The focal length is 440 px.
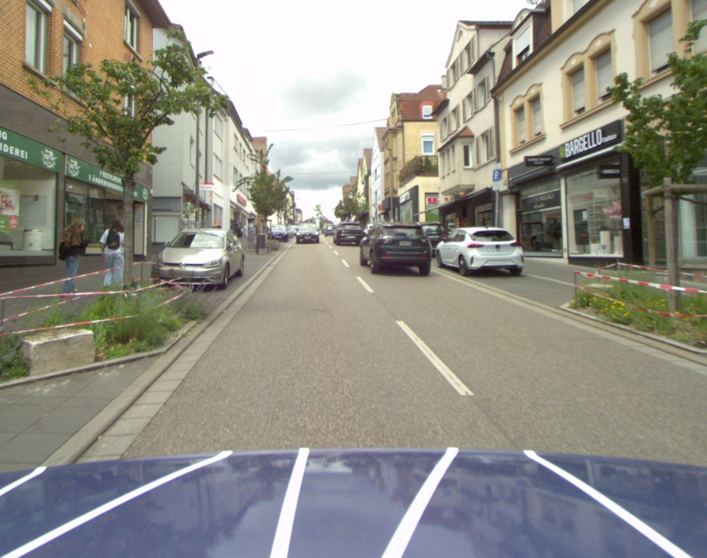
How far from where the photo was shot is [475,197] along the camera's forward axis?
73.8 feet

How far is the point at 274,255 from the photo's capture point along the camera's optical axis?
22706 mm

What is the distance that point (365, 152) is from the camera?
7144cm

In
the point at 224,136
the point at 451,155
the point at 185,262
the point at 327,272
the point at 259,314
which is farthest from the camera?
the point at 224,136

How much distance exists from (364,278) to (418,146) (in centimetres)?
3402

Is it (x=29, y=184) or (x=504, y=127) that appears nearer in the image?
(x=29, y=184)

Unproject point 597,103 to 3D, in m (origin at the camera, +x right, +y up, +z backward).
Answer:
(7.76, 5.69, -14.58)

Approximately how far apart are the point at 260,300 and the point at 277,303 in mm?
584

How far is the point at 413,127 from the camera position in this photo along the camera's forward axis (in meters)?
43.8

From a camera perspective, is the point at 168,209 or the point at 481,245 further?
the point at 168,209

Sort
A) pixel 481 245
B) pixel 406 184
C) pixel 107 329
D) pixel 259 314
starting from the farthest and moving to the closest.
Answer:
pixel 406 184 → pixel 481 245 → pixel 259 314 → pixel 107 329

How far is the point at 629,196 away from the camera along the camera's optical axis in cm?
1355

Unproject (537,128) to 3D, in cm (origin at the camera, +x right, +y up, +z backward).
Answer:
(745, 623, -1843)

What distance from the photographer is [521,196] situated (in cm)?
2055

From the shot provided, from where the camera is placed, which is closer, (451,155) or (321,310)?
(321,310)

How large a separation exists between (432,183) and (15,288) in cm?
3285

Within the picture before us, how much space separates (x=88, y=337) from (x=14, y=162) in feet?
20.9

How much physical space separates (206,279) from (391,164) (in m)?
37.8

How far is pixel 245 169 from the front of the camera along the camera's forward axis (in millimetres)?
39702

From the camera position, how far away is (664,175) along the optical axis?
714 centimetres

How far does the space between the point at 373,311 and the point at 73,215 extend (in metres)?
10.1

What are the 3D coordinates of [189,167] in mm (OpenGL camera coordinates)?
(-8464, 5698, -21166)

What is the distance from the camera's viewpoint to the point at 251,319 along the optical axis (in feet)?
26.0
